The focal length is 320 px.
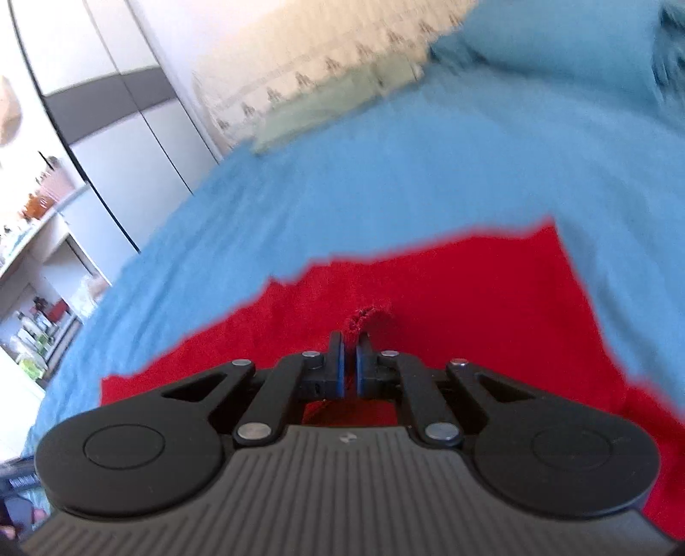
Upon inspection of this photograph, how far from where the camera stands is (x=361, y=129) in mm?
727

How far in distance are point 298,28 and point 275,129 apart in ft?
1.97

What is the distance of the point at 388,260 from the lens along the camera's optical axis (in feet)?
0.95

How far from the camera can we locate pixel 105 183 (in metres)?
0.88

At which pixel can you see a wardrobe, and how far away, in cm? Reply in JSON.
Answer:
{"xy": [129, 128], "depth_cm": 103.9}

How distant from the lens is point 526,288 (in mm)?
194

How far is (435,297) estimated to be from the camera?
22.8cm

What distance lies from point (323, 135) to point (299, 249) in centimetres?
58.7

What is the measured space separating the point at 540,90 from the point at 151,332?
2.639 ft

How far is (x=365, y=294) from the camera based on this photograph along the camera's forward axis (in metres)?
0.27

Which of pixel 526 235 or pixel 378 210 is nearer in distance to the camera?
pixel 526 235

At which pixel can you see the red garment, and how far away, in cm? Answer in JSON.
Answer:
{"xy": [471, 300], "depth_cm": 21.1}

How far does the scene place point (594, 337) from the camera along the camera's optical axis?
0.14 metres

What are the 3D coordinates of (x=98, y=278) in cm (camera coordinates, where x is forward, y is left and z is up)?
(79.5, 80.4, -3.0)

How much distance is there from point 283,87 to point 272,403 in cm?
151.8

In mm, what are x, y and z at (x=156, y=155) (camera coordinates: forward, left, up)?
(1199, 878, 524)

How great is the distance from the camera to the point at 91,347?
1.426 ft

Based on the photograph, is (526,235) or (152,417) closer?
(152,417)

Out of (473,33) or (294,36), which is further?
(294,36)
